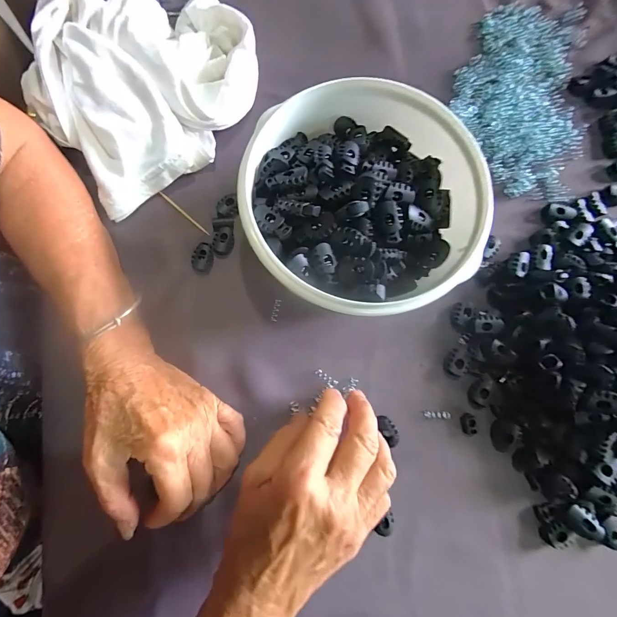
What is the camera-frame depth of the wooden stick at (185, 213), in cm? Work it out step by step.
Opposite edges: (159, 192), (209, 236)
Actual span across the view ≈ 5.8 cm
Apparent span = √((209 - 159)² + (236 - 192)²) = 67 px
Focal length ≈ 330 px
Distance from the camera = focal length × actual span / apparent span = 330 × 5.8 / 67 = 28.6 cm
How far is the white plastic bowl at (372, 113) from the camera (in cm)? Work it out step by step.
Opposite edges: (237, 196), (493, 196)
Actual span across the view ≈ 19.4 cm
Apparent span = 493 - 237 = 256 px
Distance from the camera = focal length × actual span / apparent span = 330 × 19.4 / 256 = 25.0 cm
